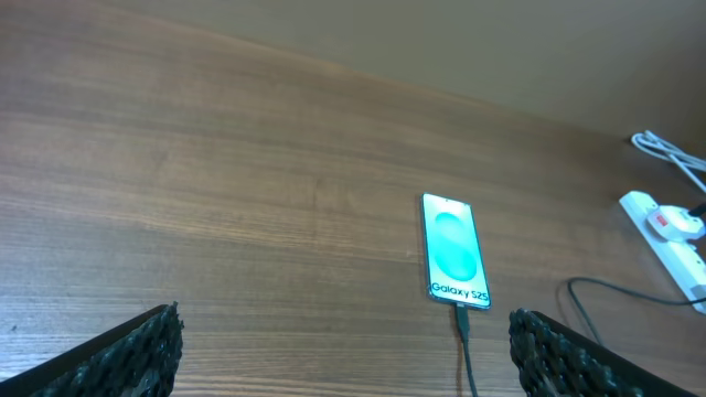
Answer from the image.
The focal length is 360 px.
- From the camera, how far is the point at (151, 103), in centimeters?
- approximately 42.3 centimeters
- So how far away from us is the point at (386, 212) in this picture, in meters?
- approximately 0.424 meters
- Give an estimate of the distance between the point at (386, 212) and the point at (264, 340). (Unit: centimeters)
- approximately 20.2 centimeters
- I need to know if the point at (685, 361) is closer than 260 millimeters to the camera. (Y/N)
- N
